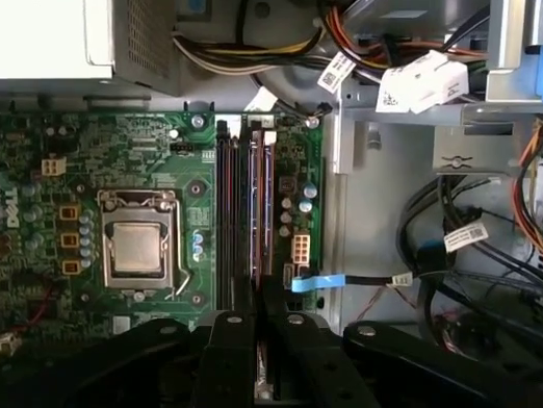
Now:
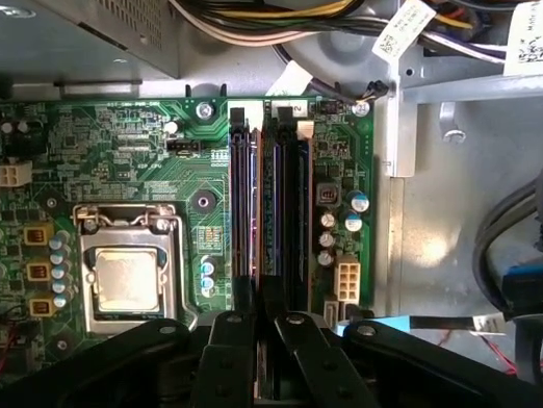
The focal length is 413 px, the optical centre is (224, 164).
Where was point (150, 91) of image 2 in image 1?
[157, 105]
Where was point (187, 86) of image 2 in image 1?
[185, 103]
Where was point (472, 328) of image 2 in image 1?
[390, 283]
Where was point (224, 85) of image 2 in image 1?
[212, 103]
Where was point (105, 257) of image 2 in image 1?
[121, 230]
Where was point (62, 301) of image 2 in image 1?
[88, 262]
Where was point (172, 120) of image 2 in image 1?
[173, 128]
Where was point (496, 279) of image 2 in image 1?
[413, 250]
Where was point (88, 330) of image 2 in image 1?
[106, 285]
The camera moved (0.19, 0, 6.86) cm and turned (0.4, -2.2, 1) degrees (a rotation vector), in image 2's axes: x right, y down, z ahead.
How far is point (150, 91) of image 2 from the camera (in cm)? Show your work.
In image 1: (157, 105)
Lens distortion: small
With the camera's turn undone = (157, 105) rotated by (-0.4, 2.2, -1) degrees = (172, 109)
Parallax in x = 172 - 150 = 22 px
Pixels from centre = 172 - 224 = -52 px
Depth = (focal length * move right - pixels from centre * move ahead) / parallax = (413 * 0.19 - (-52) * 6.86) / 22 = (78.47 - (-356.72)) / 22 = 435.19 / 22 = 19.8 cm
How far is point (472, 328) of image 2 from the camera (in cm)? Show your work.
In image 1: (390, 283)
Lens distortion: small
With the camera's turn undone = (390, 283) rotated by (-0.4, 2.2, -1) degrees = (411, 285)
Parallax in x = 411 - 472 = -61 px
Pixels from centre = 411 - 224 = 187 px
Depth = (focal length * move right - pixels from centre * move ahead) / parallax = (413 * 0.19 - 187 * 6.86) / (-61) = (78.47 - 1282.82) / (-61) = -1204.35 / (-61) = 19.7 cm
